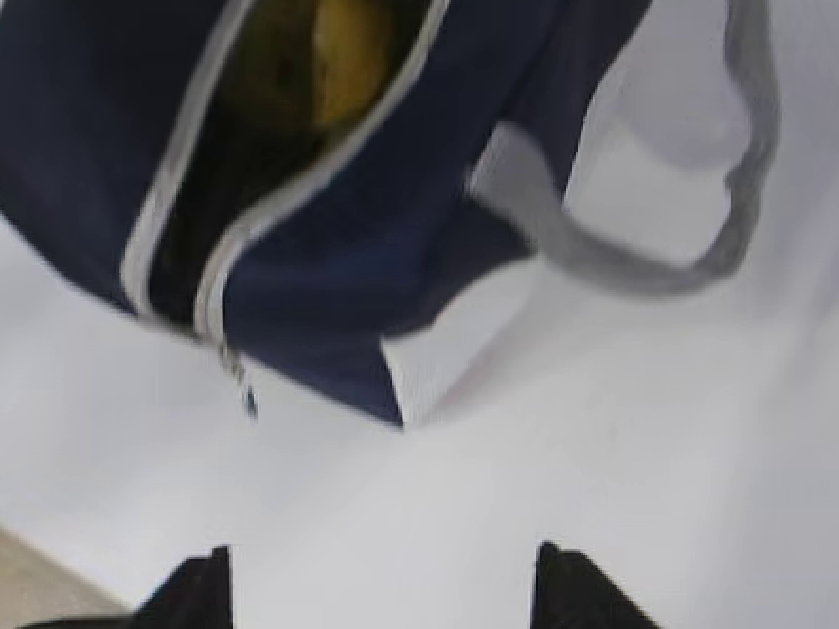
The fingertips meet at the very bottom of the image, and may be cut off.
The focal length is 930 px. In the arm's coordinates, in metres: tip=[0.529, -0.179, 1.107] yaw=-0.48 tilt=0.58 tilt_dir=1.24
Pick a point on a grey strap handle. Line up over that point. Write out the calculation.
Grey strap handle: at (510, 180)
Going straight down, the gripper lands at: (432, 569)
Error right in the image ≈ 0.026 m
Error up in the image ≈ 0.093 m
Image right, in the arm's axes = (cos(yaw), sin(yaw)) = (cos(-0.48), sin(-0.48)) = (0.887, -0.462)
Image up, in the arm's axes = (-sin(yaw), cos(yaw)) = (0.462, 0.887)
Move = error right × image right + error up × image up = 0.026 × (0.887, -0.462) + 0.093 × (0.462, 0.887) = (0.066, 0.070) m
Target = tip + move = (0.529, -0.179) + (0.066, 0.070) = (0.595, -0.109) m
Length of the move = √(0.066² + 0.070²) = 0.096 m
Lined up to begin with (within 0.02 m)? 0.096 ≥ 0.02, so no
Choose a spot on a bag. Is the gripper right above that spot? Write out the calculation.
Bag: at (372, 175)
Going straight down, the gripper lands at: (432, 569)
Error right in the image ≈ -0.007 m
Error up in the image ≈ 0.099 m
Image right, in the arm's axes = (cos(yaw), sin(yaw)) = (cos(-0.48), sin(-0.48)) = (0.887, -0.462)
Image up, in the arm's axes = (-sin(yaw), cos(yaw)) = (0.462, 0.887)
Move = error right × image right + error up × image up = -0.007 × (0.887, -0.462) + 0.099 × (0.462, 0.887) = (0.040, 0.091) m
Target = tip + move = (0.529, -0.179) + (0.040, 0.091) = (0.569, -0.088) m
Length of the move = √(0.040² + 0.091²) = 0.099 m
Lined up (within 0.02 m)? 0.099 ≥ 0.02, so no
